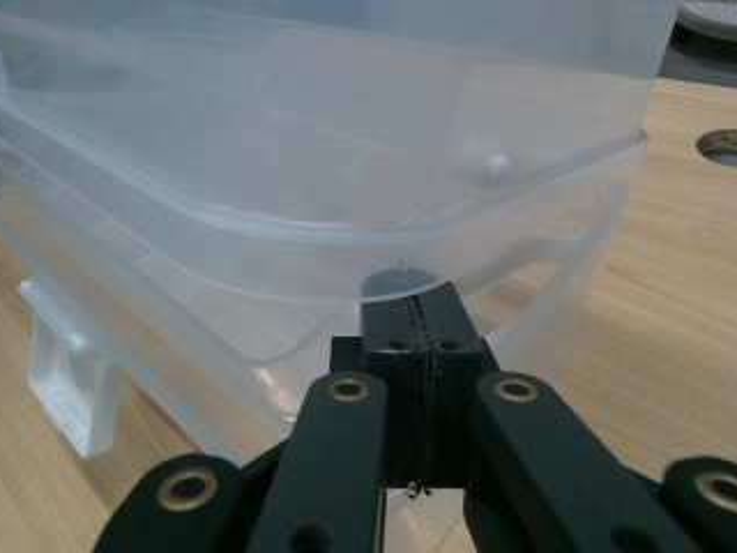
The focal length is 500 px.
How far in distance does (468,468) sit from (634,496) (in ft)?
0.104

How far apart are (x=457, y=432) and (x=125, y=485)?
0.749 feet

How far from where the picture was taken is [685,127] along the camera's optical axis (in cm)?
38.5

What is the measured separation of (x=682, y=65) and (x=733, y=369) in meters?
1.708

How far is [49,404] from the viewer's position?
0.738ft

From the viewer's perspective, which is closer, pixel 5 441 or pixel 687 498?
pixel 687 498

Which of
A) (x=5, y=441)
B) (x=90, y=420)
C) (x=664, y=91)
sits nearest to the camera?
(x=90, y=420)

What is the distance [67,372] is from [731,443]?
297mm

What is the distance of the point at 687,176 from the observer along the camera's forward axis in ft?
1.134

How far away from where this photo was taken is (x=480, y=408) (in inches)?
2.89

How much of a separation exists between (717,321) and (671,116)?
8.26 inches

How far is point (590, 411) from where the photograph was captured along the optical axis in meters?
0.240

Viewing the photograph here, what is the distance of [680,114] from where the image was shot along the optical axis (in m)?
0.398

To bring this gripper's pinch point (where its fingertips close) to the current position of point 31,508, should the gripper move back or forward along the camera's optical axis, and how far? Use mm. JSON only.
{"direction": "forward", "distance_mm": 135}

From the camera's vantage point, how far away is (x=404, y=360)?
0.084 metres

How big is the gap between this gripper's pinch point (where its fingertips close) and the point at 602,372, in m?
0.184

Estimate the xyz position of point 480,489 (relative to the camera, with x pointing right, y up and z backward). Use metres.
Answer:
(0.017, -0.033, -0.077)

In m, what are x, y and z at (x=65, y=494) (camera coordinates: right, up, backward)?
(-0.154, -0.111, -0.250)

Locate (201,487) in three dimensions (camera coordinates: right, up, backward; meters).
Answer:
(-0.020, -0.026, -0.060)

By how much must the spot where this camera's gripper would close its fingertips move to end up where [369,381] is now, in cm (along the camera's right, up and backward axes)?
(-0.7, -1.0, 3.5)

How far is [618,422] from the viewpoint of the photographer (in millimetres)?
234

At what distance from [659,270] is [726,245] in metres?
0.045

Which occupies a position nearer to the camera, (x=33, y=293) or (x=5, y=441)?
(x=33, y=293)

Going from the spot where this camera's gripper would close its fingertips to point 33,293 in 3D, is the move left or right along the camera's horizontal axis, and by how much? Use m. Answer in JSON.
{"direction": "left", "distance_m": 0.153}

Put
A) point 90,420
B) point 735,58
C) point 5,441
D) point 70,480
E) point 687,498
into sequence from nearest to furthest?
point 687,498 → point 90,420 → point 70,480 → point 5,441 → point 735,58

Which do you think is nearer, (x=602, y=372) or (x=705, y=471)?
(x=705, y=471)

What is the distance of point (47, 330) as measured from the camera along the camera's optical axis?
23.1 centimetres
